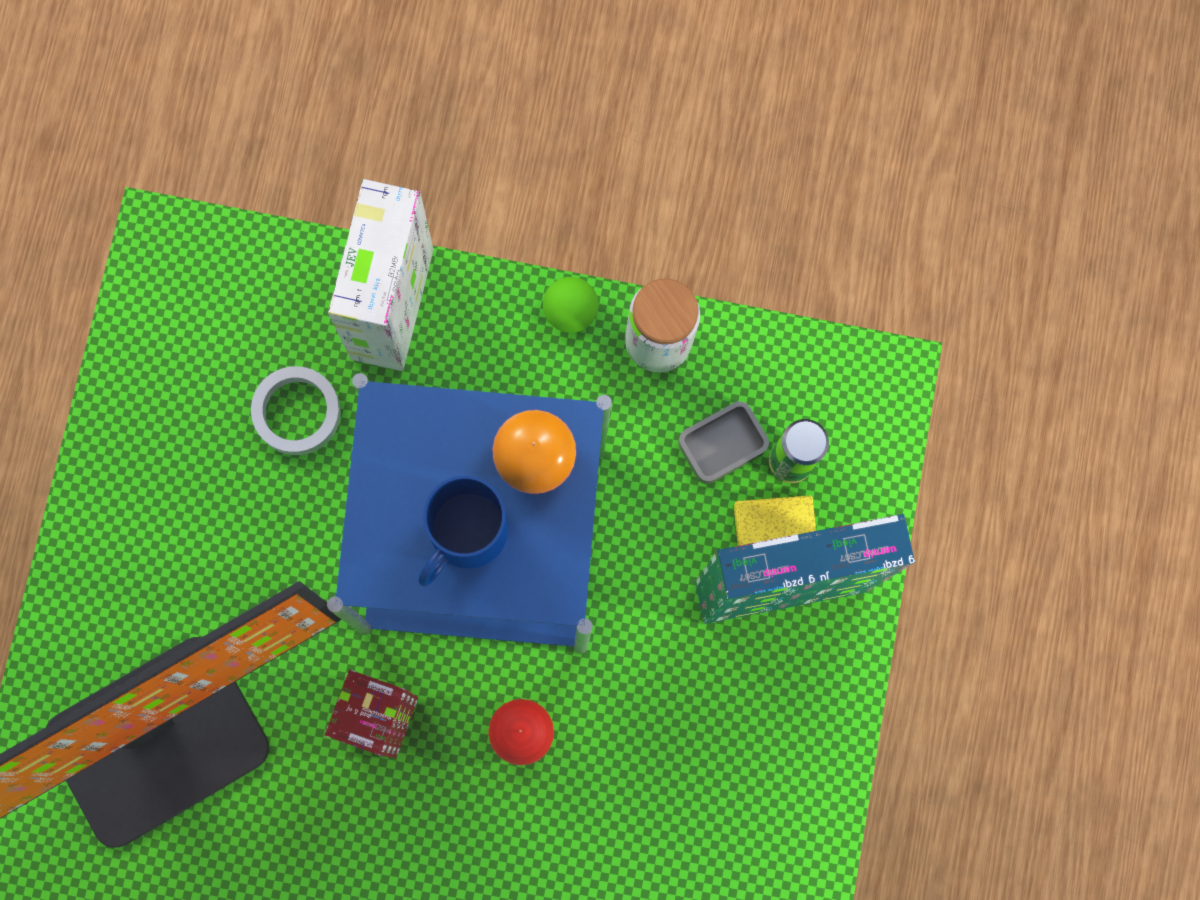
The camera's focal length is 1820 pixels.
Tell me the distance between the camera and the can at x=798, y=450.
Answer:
It's roughly 2.04 meters from the lens.
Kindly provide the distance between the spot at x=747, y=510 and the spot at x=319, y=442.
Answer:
Around 0.51 meters.
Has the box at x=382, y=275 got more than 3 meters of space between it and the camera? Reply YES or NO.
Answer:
NO
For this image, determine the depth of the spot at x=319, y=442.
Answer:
The depth is 2.14 meters.
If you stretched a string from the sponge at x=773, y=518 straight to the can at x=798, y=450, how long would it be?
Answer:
Best guess: 0.13 meters.
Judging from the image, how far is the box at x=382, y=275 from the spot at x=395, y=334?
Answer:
approx 0.10 meters
